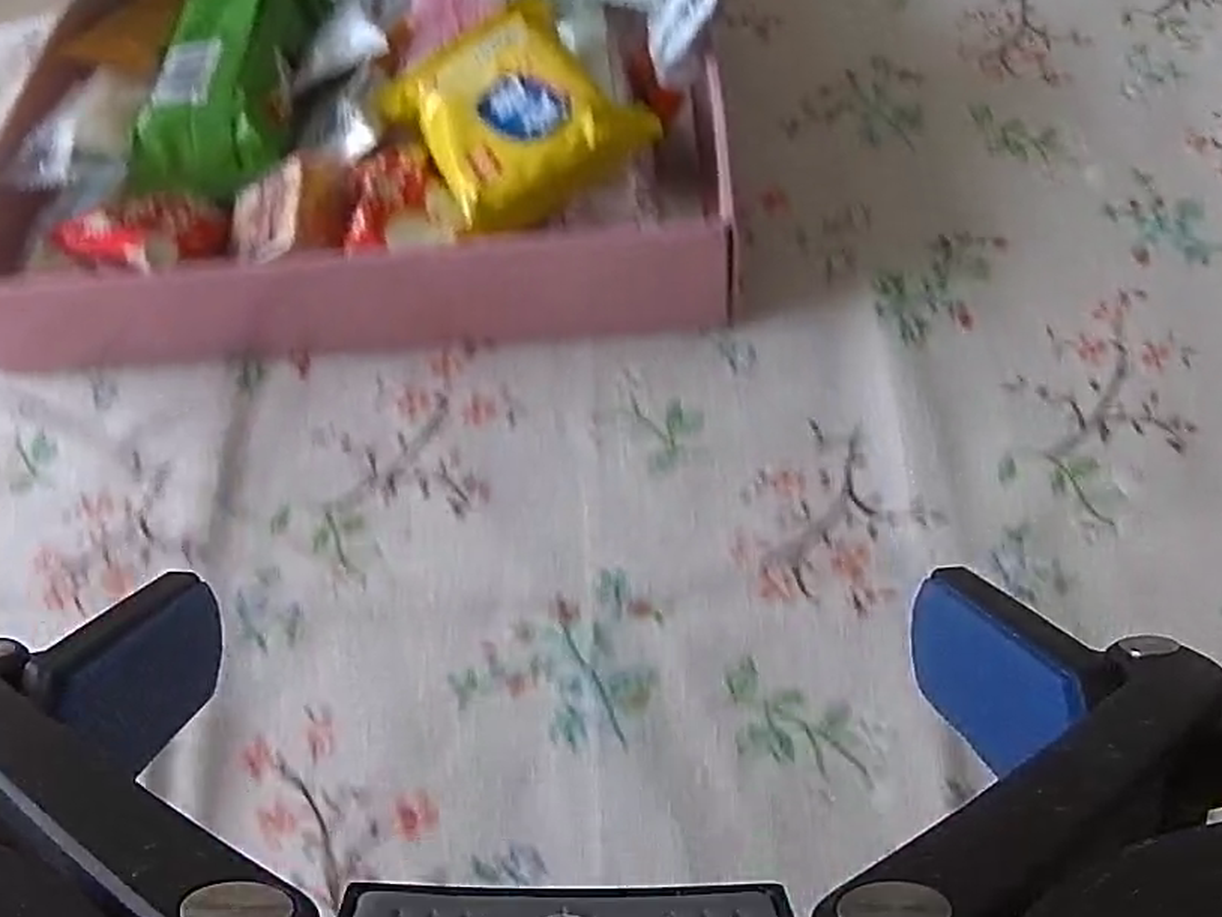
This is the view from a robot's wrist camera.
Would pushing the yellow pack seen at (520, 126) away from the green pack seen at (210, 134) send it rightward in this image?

yes

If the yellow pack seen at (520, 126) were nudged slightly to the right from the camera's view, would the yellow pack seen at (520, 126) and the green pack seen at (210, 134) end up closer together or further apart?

further apart

